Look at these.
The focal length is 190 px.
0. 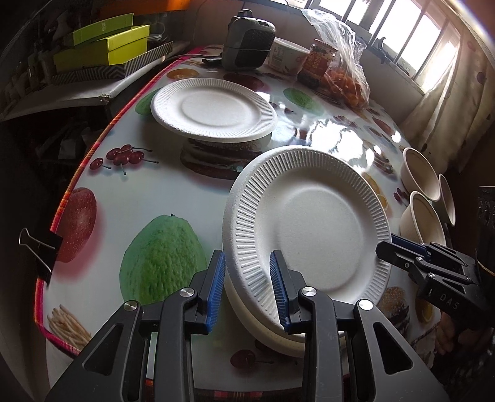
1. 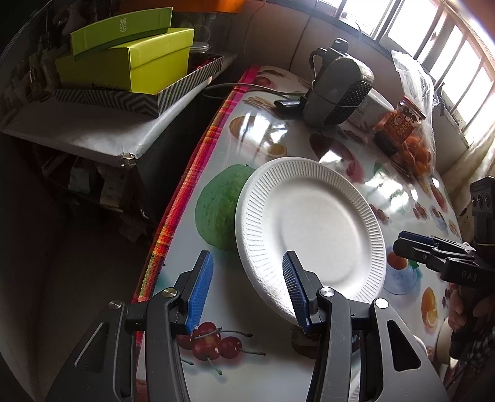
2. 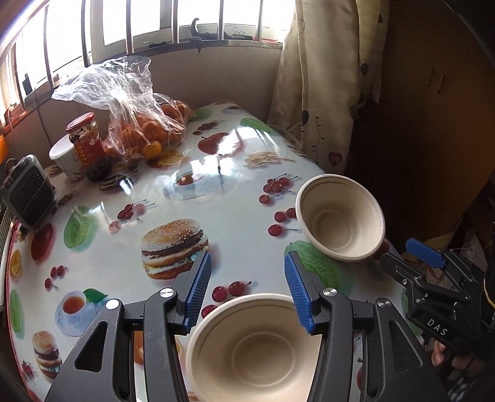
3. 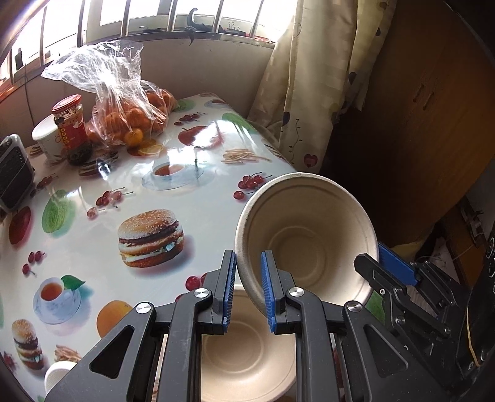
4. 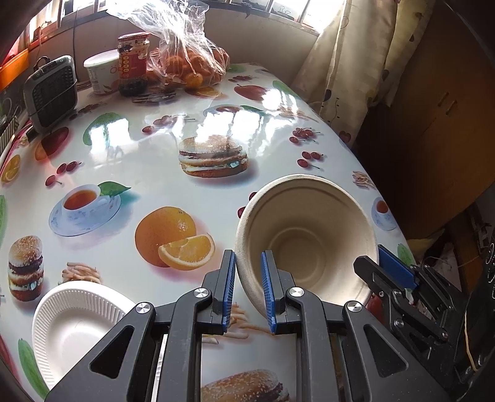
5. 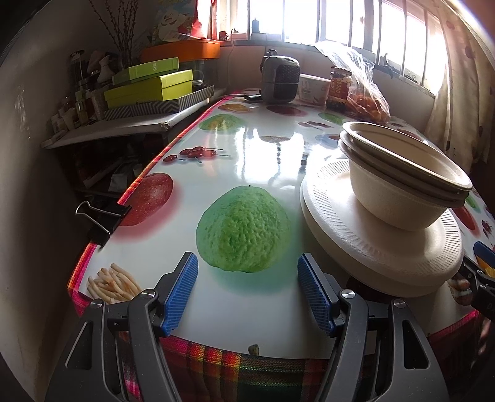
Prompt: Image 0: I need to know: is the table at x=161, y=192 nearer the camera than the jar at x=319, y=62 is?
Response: yes

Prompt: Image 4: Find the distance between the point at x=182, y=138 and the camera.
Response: 250 millimeters

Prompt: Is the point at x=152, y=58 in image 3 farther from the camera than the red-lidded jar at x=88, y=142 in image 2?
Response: yes

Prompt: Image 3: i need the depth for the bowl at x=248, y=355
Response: 170 millimeters

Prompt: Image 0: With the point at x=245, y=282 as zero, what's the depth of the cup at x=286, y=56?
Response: 248 millimeters

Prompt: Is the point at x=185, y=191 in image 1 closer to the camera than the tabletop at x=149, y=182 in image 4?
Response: yes

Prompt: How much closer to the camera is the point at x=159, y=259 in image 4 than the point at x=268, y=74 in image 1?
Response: 190 millimeters

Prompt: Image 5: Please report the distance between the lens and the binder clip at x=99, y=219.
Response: 147 millimeters

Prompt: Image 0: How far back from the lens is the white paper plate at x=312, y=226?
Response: 155 millimeters

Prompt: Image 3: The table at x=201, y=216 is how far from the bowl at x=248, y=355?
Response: 198 millimeters

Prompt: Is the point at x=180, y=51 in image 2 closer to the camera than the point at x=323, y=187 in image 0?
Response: no

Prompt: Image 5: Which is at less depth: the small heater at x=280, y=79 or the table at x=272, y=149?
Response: the table

